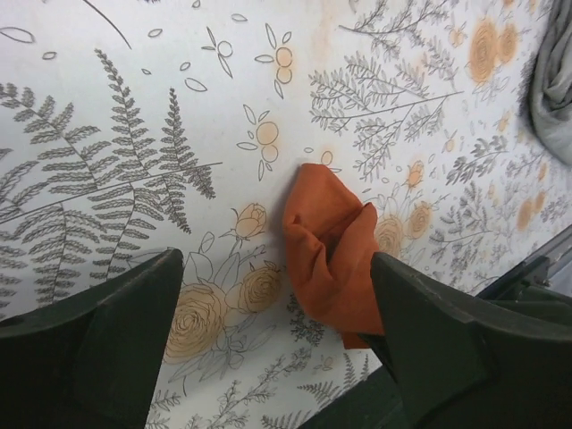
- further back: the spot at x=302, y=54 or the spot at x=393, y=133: the spot at x=393, y=133
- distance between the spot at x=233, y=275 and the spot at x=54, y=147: 96 mm
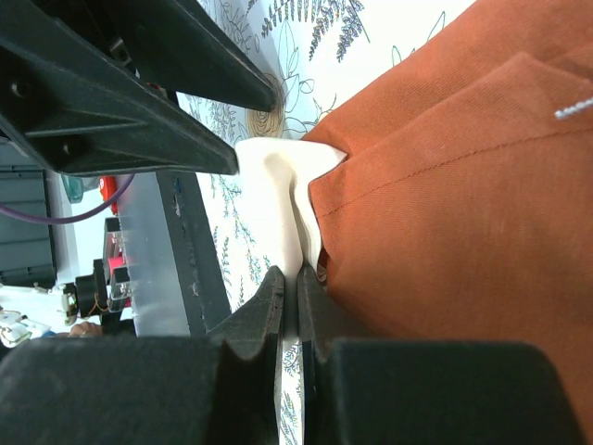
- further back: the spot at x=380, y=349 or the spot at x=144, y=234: the spot at x=144, y=234
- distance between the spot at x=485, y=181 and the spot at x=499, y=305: 29 mm
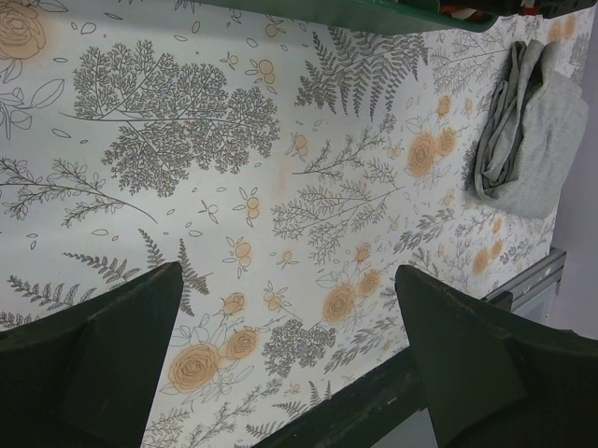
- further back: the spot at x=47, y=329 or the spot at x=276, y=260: the spot at x=276, y=260
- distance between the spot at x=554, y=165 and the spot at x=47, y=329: 595 mm
